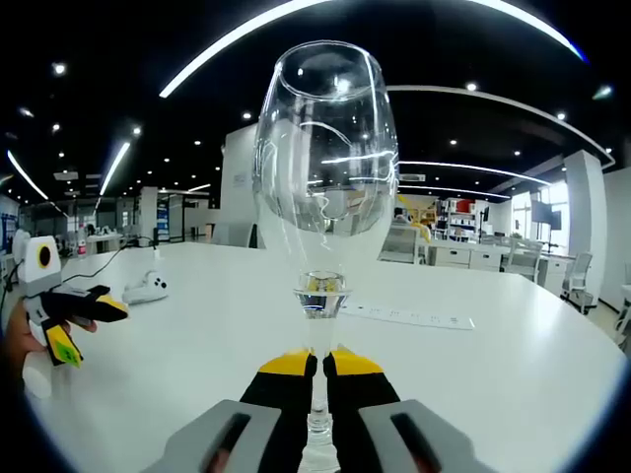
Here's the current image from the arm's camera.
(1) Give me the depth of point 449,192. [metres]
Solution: Approx. 4.406 m.
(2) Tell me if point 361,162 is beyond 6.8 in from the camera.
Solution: Nope.
